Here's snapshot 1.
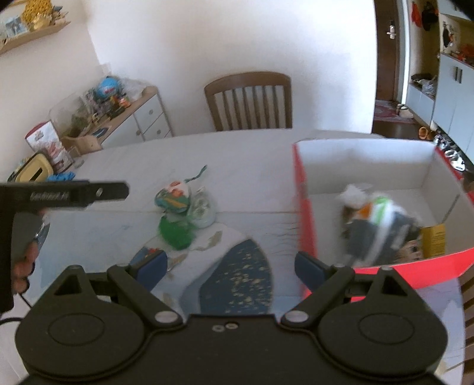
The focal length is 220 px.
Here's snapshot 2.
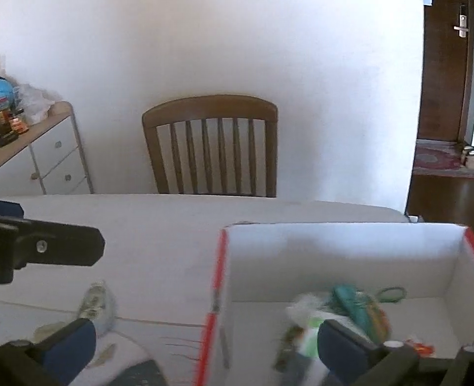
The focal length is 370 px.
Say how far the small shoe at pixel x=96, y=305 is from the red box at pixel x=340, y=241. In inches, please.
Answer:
I get 11.9 in.
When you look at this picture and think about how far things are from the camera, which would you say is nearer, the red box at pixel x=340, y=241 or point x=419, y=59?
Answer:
The red box at pixel x=340, y=241 is closer to the camera.
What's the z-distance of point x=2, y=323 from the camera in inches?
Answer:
I'd estimate 16.0 in.
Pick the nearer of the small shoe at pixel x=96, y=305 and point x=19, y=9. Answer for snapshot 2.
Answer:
It's the small shoe at pixel x=96, y=305.
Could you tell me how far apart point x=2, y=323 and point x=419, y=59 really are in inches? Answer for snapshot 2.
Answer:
Looks like 53.2 in.
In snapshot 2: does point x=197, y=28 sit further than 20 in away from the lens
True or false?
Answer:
True.
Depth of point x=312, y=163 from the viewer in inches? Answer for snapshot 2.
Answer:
The depth is 53.0 in.
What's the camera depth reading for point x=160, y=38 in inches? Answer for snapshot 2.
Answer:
Around 46.1 in.
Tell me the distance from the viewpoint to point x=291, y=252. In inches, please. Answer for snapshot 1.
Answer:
It's 12.3 in away.
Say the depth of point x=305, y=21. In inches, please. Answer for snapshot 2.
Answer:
About 43.3 in.
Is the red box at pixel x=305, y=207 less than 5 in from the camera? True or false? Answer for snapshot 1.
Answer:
False.
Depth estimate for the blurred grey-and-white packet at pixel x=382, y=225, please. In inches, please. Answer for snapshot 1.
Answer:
Around 7.7 in.
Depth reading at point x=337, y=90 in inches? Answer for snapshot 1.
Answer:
The depth is 40.3 in.
